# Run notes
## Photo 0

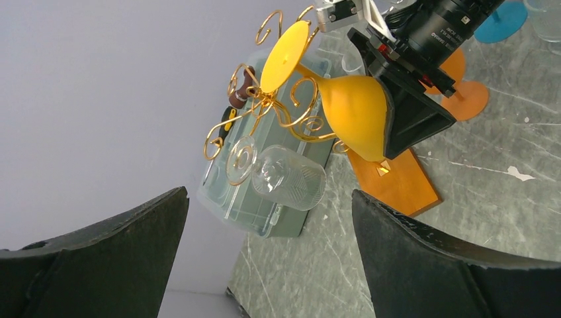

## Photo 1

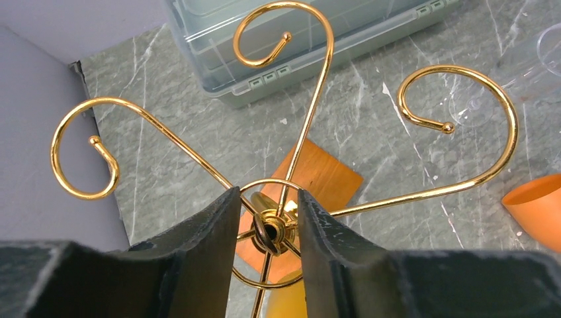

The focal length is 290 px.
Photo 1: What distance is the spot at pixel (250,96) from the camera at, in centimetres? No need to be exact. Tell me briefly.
About 45 cm.

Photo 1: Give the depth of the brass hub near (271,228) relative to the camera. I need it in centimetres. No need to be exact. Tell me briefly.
Estimated at 15 cm.

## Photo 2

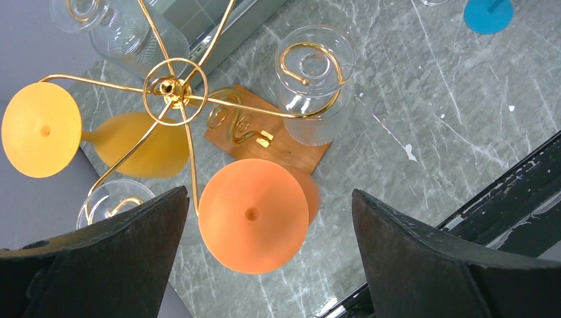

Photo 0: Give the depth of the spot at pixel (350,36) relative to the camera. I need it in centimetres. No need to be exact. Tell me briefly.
32 cm.

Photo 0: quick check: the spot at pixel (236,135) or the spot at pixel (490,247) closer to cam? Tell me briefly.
The spot at pixel (490,247), I think.

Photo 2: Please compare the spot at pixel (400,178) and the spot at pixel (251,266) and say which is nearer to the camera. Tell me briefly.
It looks like the spot at pixel (251,266) is nearer.

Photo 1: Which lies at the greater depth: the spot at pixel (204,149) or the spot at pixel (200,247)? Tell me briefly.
The spot at pixel (204,149), by depth.

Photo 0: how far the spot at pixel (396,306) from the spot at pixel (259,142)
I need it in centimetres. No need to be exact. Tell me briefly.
51 cm or so.

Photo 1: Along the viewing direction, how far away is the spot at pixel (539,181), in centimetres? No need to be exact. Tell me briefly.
It's roughly 42 cm from the lens.

